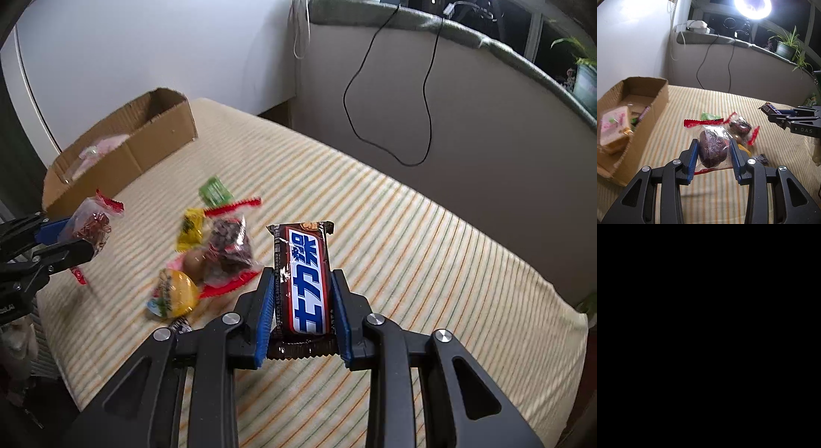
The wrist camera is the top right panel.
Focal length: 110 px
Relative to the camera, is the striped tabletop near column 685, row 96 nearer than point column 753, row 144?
no
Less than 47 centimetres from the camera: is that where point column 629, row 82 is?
yes
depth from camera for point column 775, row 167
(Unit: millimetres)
~173 millimetres
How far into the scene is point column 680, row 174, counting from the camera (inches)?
~2.6 inches
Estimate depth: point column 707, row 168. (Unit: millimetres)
~99 millimetres
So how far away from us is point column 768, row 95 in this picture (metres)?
~0.690 metres
